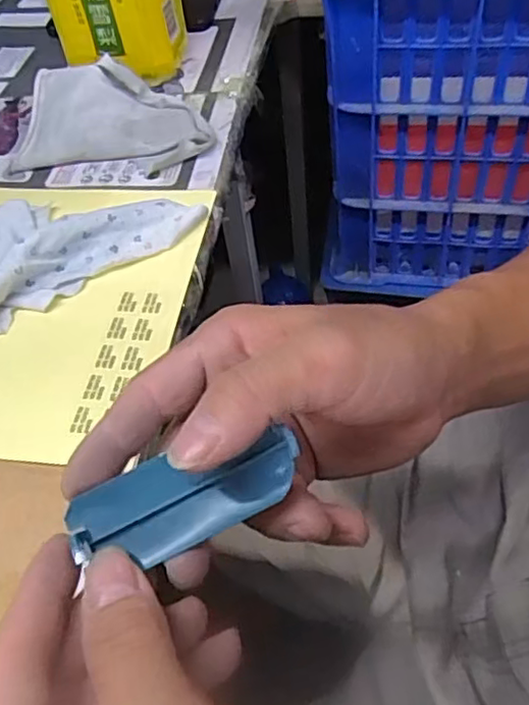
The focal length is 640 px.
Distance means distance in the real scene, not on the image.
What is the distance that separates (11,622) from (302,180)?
0.782 m

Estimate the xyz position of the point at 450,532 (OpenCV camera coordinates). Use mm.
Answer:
(121, 114, 432)

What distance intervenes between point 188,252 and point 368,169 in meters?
0.347

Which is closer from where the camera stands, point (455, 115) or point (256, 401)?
point (256, 401)

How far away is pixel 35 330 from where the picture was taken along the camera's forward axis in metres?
0.374

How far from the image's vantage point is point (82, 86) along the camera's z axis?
472 mm

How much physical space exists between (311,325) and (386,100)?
0.442m

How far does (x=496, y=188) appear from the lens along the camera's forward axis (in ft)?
2.179

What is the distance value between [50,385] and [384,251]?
522 millimetres

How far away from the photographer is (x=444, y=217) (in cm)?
70.9

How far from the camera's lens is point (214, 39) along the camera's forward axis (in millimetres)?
573

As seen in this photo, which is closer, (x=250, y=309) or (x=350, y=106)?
(x=250, y=309)

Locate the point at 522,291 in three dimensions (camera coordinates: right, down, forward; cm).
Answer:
(12.3, -3.1, 30.6)

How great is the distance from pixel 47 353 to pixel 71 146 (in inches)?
7.28

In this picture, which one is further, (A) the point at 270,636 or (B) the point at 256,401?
(A) the point at 270,636

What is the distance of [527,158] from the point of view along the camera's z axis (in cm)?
62.9

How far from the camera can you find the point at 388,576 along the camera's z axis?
0.463 meters

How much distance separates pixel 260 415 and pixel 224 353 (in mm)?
46

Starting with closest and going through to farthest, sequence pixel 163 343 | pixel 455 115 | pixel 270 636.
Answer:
pixel 163 343 → pixel 270 636 → pixel 455 115

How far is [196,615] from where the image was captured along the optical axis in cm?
23.7

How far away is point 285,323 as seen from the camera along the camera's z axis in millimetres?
249

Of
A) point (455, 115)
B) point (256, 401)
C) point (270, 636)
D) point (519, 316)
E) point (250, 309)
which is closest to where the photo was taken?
point (256, 401)

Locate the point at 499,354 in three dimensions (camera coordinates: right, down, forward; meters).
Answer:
(0.107, -0.001, 0.294)
